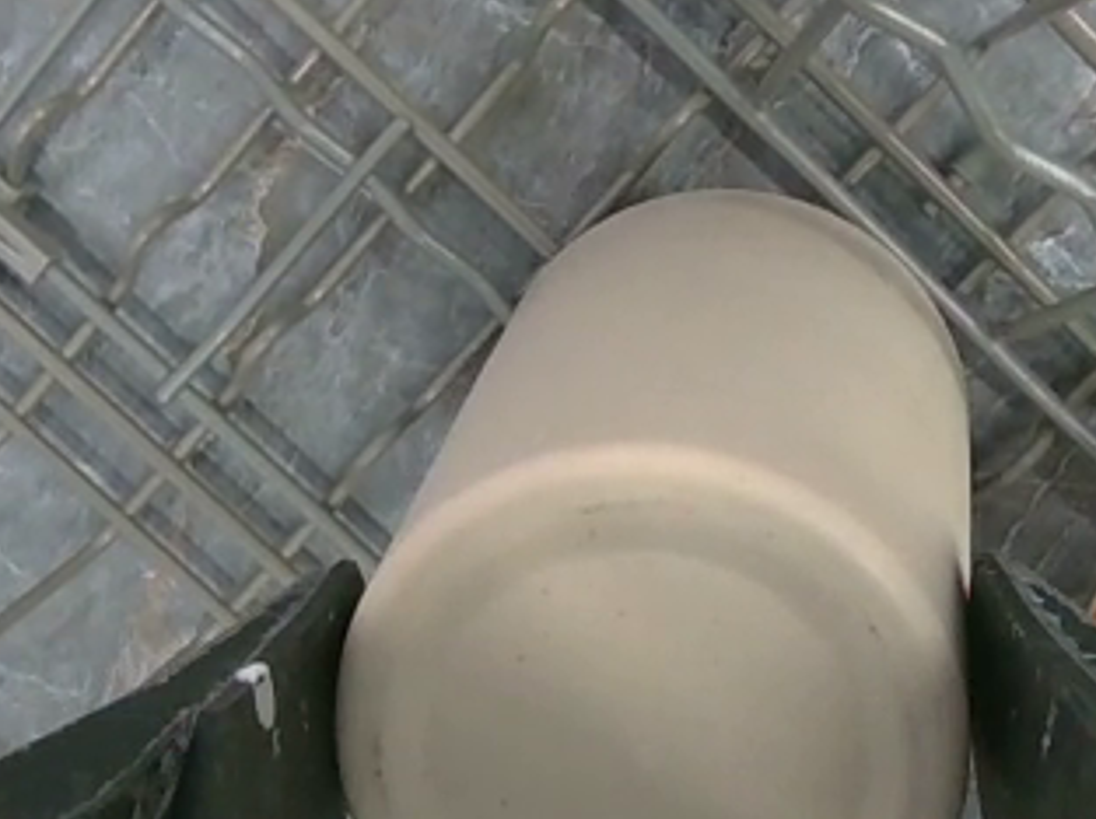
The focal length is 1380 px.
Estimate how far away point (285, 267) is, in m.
0.265
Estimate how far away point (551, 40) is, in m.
0.253
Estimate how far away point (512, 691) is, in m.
0.126
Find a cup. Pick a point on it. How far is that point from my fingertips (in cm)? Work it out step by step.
Where the fingertips would meet: pixel (669, 593), depth ~ 14.9 cm
Cup: pixel (702, 421), depth ~ 12.8 cm
Ahead = object depth - fingertip depth = 12.8 - 14.9 = -2.1 cm
Right of the fingertips ~ 0.3 cm
Down from the fingertips ~ -1.9 cm
Total distance = sqrt(ahead**2 + right**2 + down**2) = sqrt((-2.1)**2 + 0.3**2 + (-1.9)**2) = 2.8 cm
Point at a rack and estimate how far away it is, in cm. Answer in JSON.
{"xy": [75, 103], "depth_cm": 26.4}
